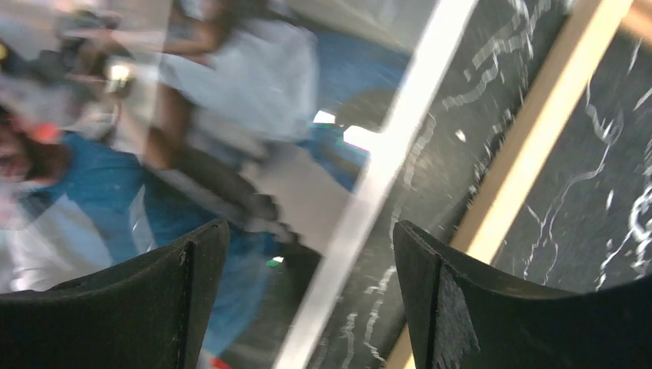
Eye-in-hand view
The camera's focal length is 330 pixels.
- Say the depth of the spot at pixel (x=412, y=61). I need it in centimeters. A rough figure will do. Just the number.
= 18
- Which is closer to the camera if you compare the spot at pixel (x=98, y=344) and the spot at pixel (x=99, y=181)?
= spot at pixel (x=98, y=344)
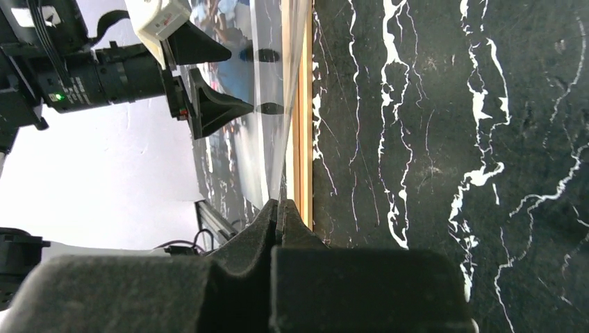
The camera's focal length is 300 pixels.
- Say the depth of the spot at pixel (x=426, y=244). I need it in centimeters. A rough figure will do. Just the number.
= 21
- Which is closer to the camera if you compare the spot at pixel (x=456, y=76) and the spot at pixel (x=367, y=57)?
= spot at pixel (x=456, y=76)
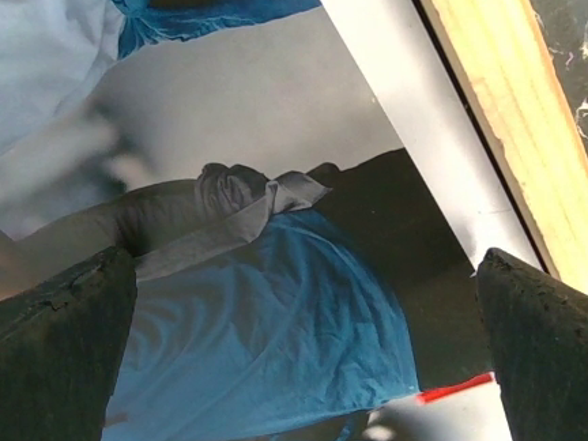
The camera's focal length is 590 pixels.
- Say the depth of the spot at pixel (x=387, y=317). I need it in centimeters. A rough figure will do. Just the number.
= 17
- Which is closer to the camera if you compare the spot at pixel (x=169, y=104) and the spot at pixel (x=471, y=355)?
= spot at pixel (x=169, y=104)
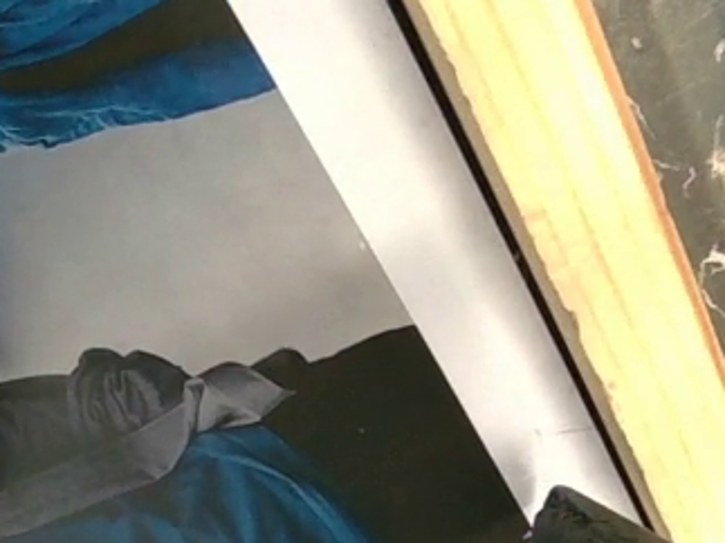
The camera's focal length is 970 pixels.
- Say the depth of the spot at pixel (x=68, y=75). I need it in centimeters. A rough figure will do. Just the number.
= 12
